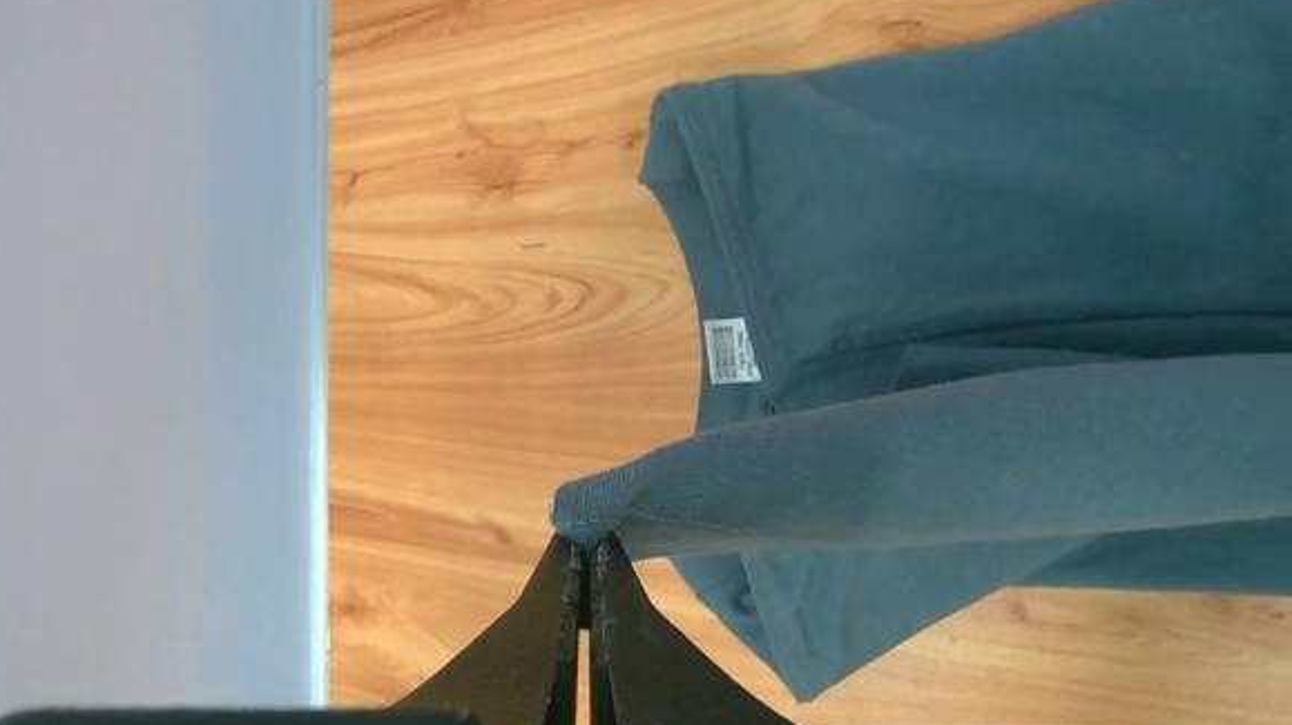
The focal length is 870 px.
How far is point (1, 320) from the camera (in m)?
0.370
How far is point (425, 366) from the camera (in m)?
0.433
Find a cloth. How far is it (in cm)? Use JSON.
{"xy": [991, 266], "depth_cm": 30.1}
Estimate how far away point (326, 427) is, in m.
0.473
